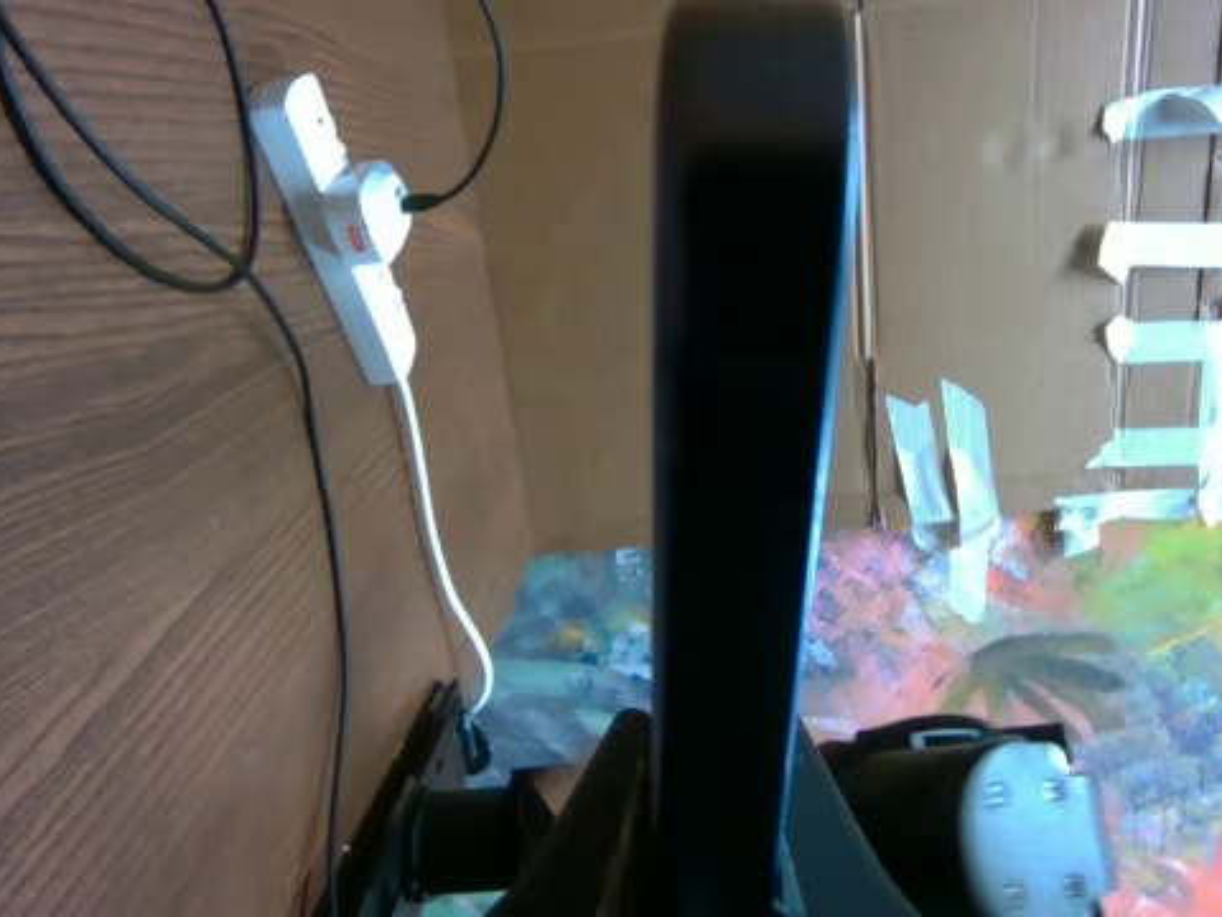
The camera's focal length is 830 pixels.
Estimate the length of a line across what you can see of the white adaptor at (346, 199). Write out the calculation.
Physical span: about 19.5 cm
Opposite edges: (289, 76), (414, 346)
Apparent span = sqrt((414 - 289)^2 + (346 - 76)^2) = 298 px
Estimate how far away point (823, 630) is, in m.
1.11
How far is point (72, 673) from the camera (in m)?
0.30
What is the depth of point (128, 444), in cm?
33.8
